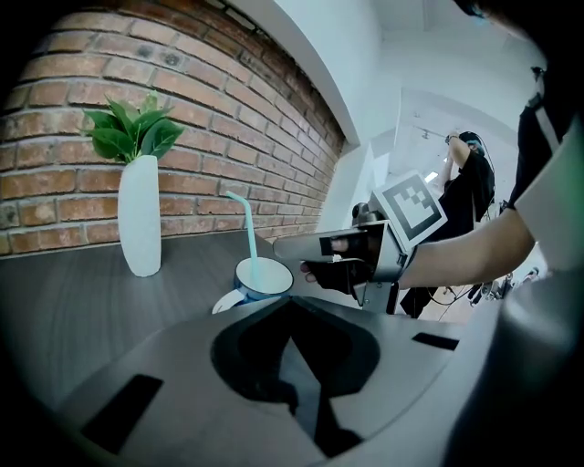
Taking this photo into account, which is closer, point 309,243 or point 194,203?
point 309,243

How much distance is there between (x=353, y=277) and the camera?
173 millimetres

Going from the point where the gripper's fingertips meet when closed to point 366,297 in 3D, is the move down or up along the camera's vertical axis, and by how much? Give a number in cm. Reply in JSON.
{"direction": "down", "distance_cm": 2.0}

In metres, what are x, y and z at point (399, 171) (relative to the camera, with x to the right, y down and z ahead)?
(3.624, -1.948, 3.682)

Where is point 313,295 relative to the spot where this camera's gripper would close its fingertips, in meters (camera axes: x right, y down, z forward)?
(0.043, 0.094, 0.177)

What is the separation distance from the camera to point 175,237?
1.058 feet

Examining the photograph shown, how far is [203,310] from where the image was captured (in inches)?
6.96

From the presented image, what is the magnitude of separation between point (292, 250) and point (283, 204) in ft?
1.739

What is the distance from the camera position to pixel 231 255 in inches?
13.48

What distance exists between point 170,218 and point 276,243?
33.2cm

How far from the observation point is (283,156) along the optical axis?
53.7 centimetres

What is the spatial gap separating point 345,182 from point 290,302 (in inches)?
40.63

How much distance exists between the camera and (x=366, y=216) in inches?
4.91

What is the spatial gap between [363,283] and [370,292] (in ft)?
0.040

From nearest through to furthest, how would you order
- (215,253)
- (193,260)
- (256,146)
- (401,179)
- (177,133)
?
(401,179) → (177,133) → (193,260) → (215,253) → (256,146)

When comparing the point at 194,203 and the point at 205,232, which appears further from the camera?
the point at 205,232

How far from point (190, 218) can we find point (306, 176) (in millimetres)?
594

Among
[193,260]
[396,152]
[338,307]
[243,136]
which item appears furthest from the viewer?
[396,152]

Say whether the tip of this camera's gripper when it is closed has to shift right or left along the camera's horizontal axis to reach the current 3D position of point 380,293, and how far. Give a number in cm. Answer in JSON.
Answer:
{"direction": "right", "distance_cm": 8.8}

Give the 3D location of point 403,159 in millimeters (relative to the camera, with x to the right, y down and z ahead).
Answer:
(3193, -2009, 2971)

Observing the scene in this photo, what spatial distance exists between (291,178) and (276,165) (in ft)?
0.411

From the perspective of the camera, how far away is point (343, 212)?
3.231 ft

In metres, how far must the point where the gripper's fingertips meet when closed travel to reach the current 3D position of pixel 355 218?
0.126

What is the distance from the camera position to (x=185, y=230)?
345mm

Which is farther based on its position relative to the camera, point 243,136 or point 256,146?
point 256,146

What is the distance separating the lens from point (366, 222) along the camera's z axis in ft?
0.399

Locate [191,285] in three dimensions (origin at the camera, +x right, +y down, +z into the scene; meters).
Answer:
(-0.180, 0.102, 0.209)
